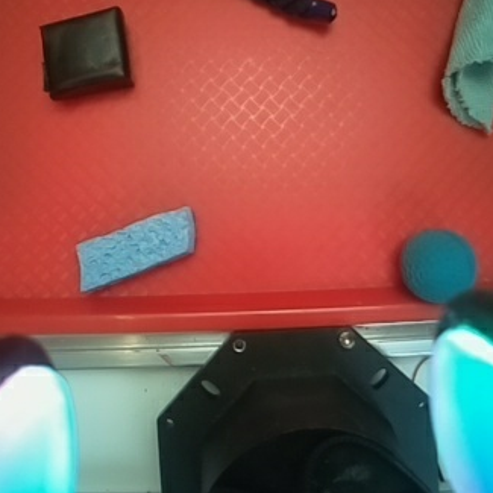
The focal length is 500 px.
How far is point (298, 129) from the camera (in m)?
0.299
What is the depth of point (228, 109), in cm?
30.0
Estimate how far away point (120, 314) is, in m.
0.275
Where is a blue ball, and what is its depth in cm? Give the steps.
Position in the image: (437, 257)
Endpoints: (402, 266), (477, 266)
Size in the image = 477 - 402 = 75 px
Real size ≈ 4.1 cm
Distance from the camera = focal length × real size / size in the image = 500 × 4.1 / 75 = 27.3 cm
